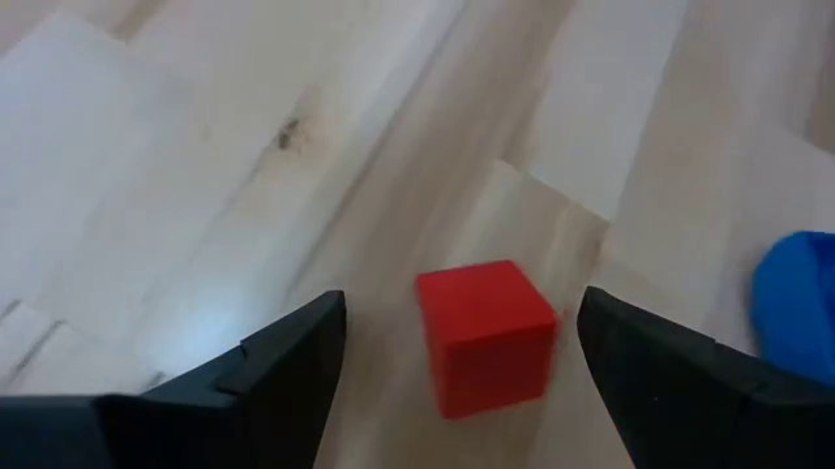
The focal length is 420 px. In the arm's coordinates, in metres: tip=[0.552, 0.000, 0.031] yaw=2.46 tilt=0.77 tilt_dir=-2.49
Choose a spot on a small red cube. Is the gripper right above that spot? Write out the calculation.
Small red cube: pixel (485, 335)
Going straight down, the gripper lands at: (460, 311)
Gap right in the image ≈ 0.002 m
Gap up in the image ≈ -0.009 m
Image right, in the arm's axes = (cos(yaw), sin(yaw)) = (cos(2.46), sin(2.46)) = (-0.777, 0.630)
Image up, in the arm's axes = (-sin(yaw), cos(yaw)) = (-0.630, -0.777)
Move = gap right × image right + gap up × image up = 0.002 × (-0.777, 0.630) + (-0.009) × (-0.630, -0.777) = (0.004, 0.008) m
Goal = tip + move = (0.552, 0.000) + (0.004, 0.008) = (0.556, 0.008) m
Length of the move = √(0.004² + 0.008²) = 0.009 m
Lined up (within 0.02 m)? 0.009 < 0.02, so yes
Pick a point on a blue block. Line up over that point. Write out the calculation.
Blue block: pixel (797, 306)
Going straight down, the gripper lands at: (460, 311)
Gap right in the image ≈ 0.103 m
Gap up in the image ≈ 0.005 m
Image right, in the arm's axes = (cos(yaw), sin(yaw)) = (cos(2.46), sin(2.46)) = (-0.777, 0.630)
Image up, in the arm's axes = (-sin(yaw), cos(yaw)) = (-0.630, -0.777)
Move = gap right × image right + gap up × image up = 0.103 × (-0.777, 0.630) + 0.005 × (-0.630, -0.777) = (-0.083, 0.061) m
Goal = tip + move = (0.552, 0.000) + (-0.083, 0.061) = (0.469, 0.061) m
Length of the move = √((-0.083)² + 0.061²) = 0.103 m
Lined up before the move (within 0.02 m)? 0.103 ≥ 0.02, so no
